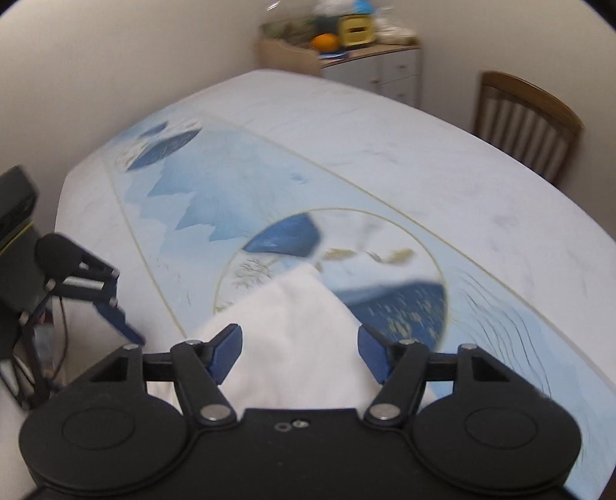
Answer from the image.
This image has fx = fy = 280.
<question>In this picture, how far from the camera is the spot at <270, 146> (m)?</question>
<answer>0.477</answer>
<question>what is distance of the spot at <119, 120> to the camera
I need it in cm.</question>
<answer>71.6</answer>
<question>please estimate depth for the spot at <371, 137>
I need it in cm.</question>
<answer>46.3</answer>
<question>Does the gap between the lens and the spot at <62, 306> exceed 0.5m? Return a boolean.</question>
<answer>false</answer>
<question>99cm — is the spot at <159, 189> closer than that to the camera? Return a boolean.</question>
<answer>true</answer>
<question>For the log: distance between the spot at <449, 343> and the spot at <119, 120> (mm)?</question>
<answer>1017</answer>
